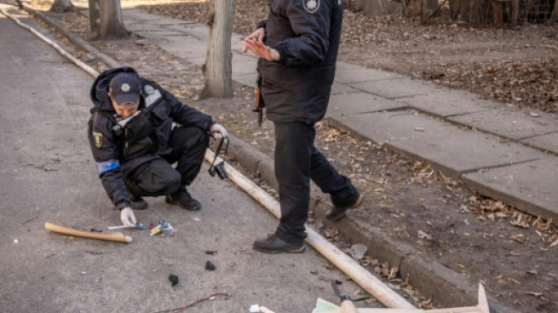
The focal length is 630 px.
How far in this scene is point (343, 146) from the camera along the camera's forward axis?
6.68 m

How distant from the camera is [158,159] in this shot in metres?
5.02

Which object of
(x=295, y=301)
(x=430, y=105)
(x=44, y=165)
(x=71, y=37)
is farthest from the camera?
(x=71, y=37)

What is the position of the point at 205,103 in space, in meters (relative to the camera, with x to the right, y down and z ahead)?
(-0.97, -0.71, 8.51)

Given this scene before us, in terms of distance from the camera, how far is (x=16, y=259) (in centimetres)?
434

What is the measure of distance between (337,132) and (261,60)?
9.99 feet

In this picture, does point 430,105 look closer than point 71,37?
Yes

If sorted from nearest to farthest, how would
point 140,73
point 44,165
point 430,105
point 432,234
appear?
point 432,234 → point 44,165 → point 430,105 → point 140,73

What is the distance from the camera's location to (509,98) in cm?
849

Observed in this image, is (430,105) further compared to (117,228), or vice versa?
(430,105)

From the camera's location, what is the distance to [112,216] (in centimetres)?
511

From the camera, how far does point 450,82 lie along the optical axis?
9.74 meters

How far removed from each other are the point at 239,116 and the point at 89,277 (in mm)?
4057

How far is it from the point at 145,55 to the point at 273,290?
384 inches

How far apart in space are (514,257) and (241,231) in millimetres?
1991

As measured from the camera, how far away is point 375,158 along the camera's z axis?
6.26 meters

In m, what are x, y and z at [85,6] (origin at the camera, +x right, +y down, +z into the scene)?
(-7.36, -5.73, 24.55)

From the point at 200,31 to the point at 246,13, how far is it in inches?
159

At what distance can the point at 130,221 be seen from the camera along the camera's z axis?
4.52m

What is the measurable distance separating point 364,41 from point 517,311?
1172 centimetres

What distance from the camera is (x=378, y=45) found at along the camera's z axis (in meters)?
14.0

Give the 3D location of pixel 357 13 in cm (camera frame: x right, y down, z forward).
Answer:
(254, -465, 2030)

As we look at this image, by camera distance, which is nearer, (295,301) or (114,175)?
(295,301)
